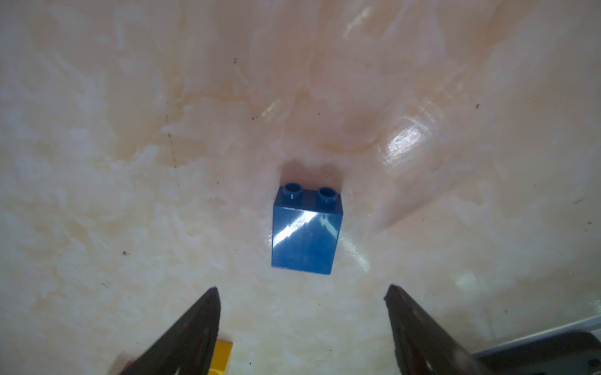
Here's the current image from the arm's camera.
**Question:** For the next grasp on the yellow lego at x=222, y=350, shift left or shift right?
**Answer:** left

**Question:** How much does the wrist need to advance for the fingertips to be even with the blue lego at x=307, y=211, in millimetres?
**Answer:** around 16 mm

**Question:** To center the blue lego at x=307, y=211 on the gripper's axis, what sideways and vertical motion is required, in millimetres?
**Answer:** 3 mm to the right, then 34 mm up

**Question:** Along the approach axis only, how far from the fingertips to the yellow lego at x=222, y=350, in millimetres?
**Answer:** around 34 mm

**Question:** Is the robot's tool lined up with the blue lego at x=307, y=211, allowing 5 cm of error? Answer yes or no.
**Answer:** yes

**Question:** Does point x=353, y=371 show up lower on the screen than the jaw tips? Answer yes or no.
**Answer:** yes

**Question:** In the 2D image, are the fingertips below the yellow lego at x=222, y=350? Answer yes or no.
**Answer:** no

